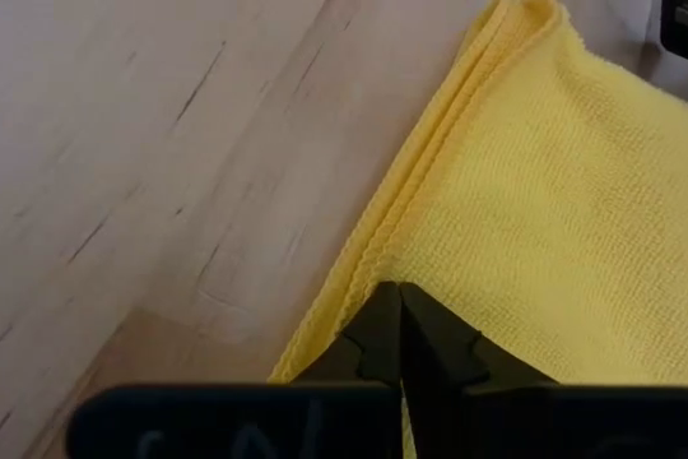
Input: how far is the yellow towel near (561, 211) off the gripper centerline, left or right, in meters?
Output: right: 0.051 meters
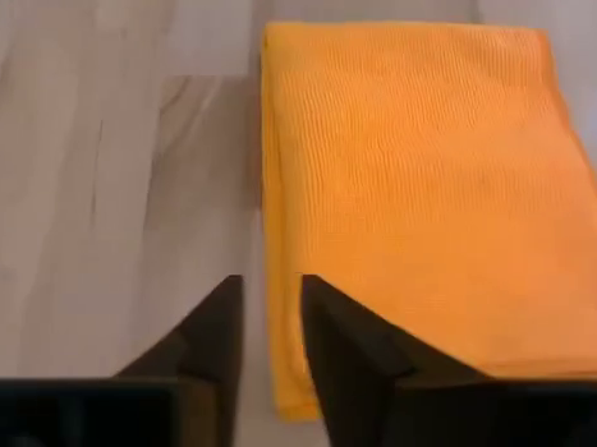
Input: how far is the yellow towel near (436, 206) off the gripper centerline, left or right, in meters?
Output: right: 0.076 meters
